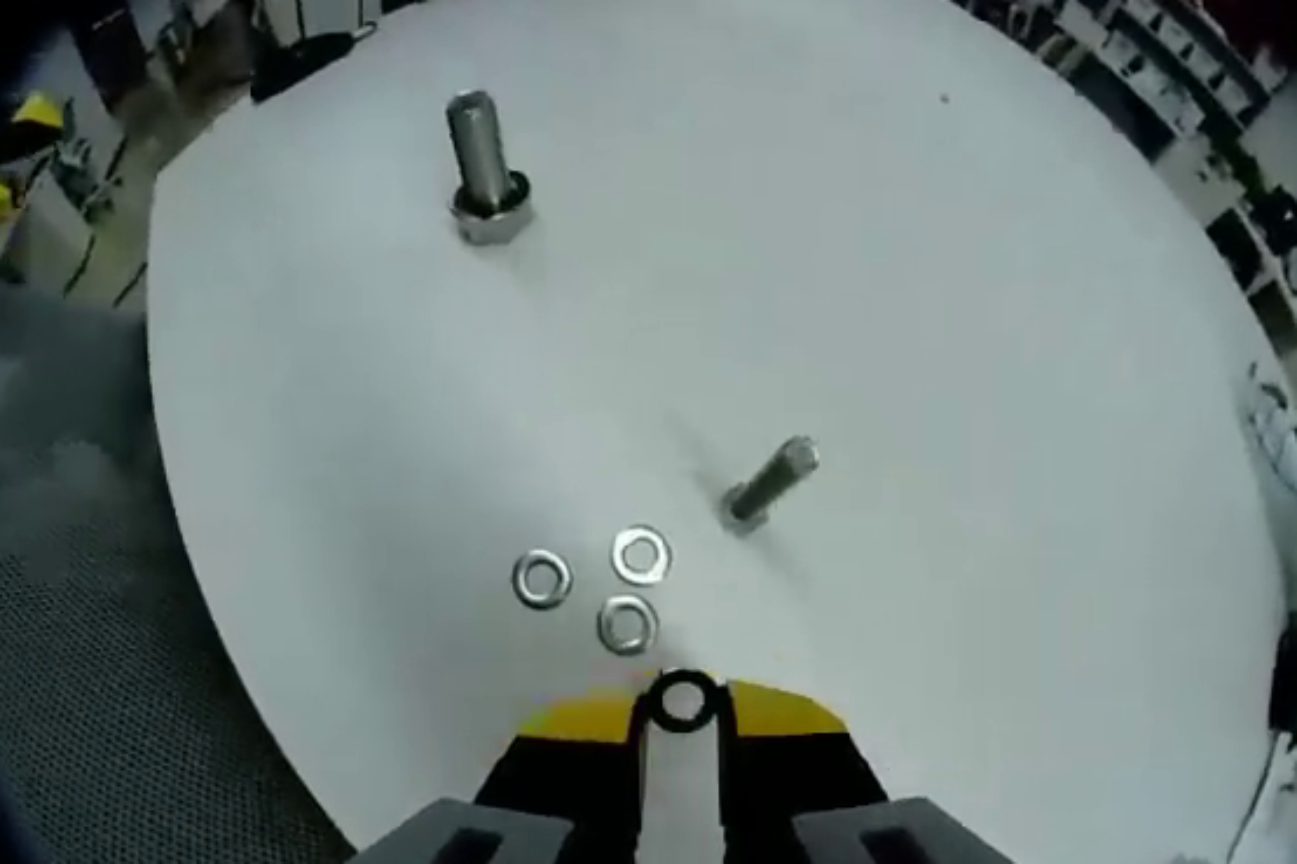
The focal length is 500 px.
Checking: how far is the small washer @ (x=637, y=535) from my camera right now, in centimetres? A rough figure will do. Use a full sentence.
Seen from the camera, the small washer @ (x=637, y=535) lies at a depth of 16 centimetres.
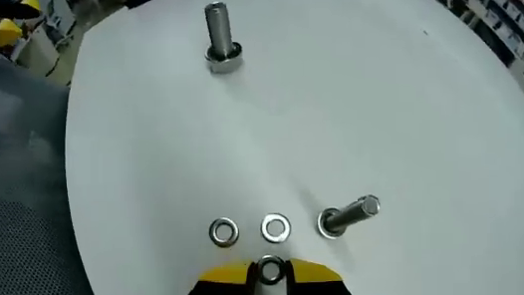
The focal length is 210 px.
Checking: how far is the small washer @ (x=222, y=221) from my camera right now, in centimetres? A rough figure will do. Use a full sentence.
Seen from the camera, the small washer @ (x=222, y=221) lies at a depth of 13 centimetres.
